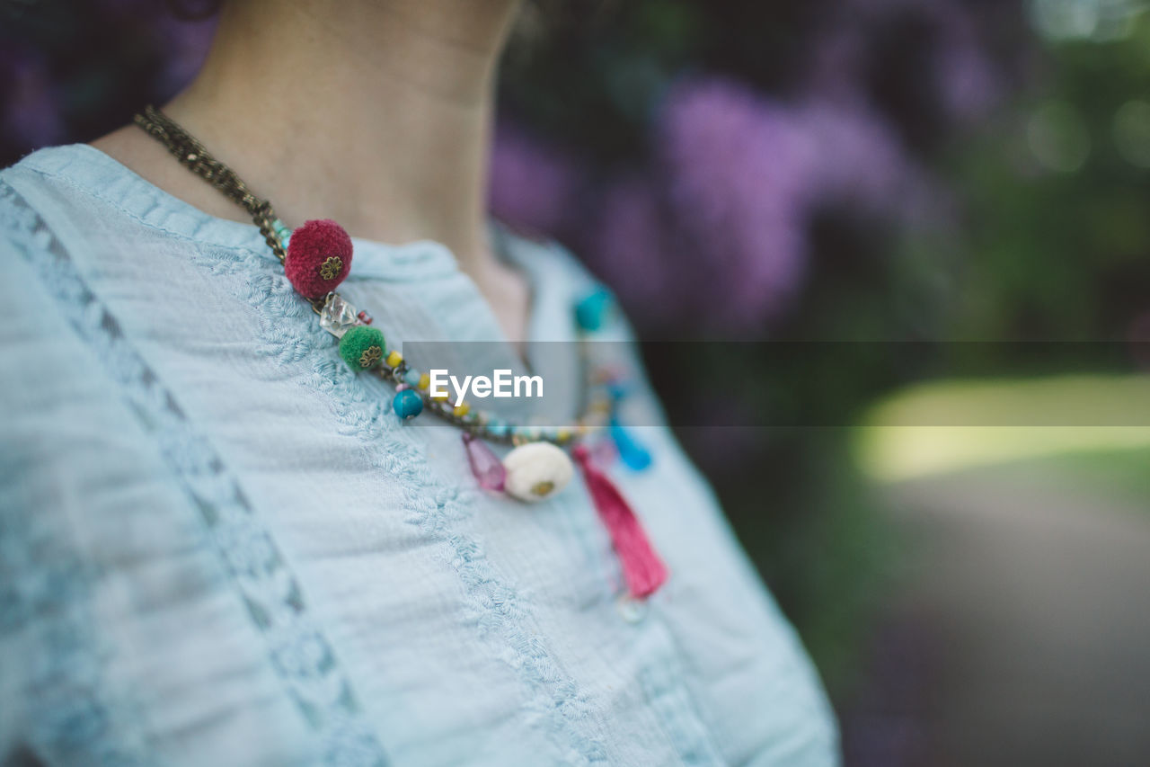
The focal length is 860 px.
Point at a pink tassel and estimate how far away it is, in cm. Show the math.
Pixel: (623, 530)
Edges: (579, 446), (654, 591)
Span in the image = √((654 - 579)² + (591 - 446)²) = 163 px
Physical span ≈ 5.3 cm
Depth = focal length · physical span / span in the image = 860 · 5.3 / 163 = 28.0 cm
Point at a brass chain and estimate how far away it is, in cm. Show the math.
Pixel: (275, 243)
Edges: (144, 109), (513, 443)
Span in the image = √((513 - 144)² + (443 - 109)²) = 498 px
Physical span ≈ 14.1 cm
Depth = focal length · physical span / span in the image = 860 · 14.1 / 498 = 24.3 cm
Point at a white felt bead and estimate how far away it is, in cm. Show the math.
Pixel: (536, 471)
Edges: (504, 485), (570, 462)
Span in the image = √((570 - 504)² + (485 - 462)²) = 70 px
Physical span ≈ 2.1 cm
Depth = focal length · physical span / span in the image = 860 · 2.1 / 70 = 25.8 cm
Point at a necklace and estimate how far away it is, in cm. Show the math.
Pixel: (369, 353)
Edges: (135, 119), (664, 566)
Span in the image = √((664 - 135)² + (566 - 119)²) = 693 px
Physical span ≈ 20.3 cm
Depth = focal length · physical span / span in the image = 860 · 20.3 / 693 = 25.2 cm
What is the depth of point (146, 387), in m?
0.19
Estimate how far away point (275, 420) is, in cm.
20.9
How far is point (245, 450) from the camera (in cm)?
19.9
